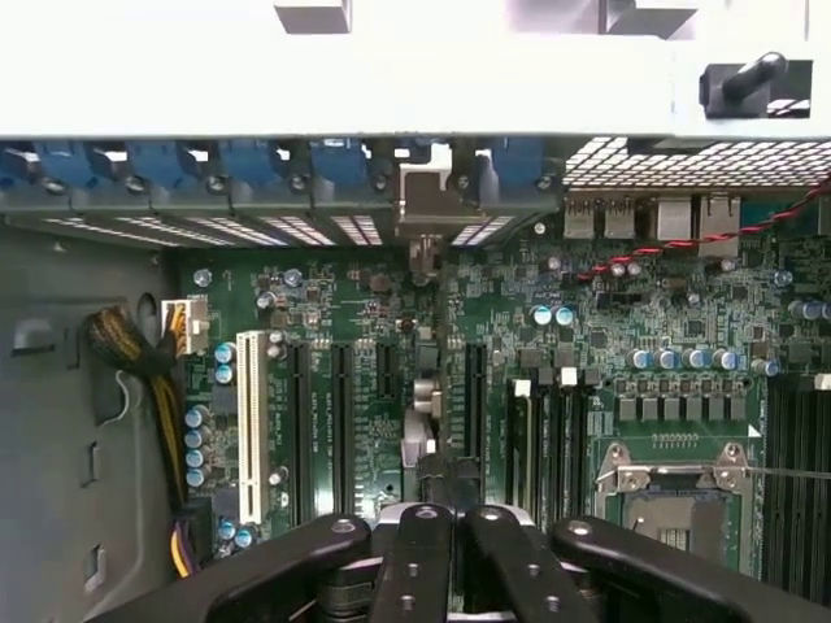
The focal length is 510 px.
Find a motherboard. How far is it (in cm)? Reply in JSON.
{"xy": [601, 395], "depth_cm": 23.9}
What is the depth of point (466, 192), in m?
0.13
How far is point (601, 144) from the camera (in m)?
0.14
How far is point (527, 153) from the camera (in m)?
0.11
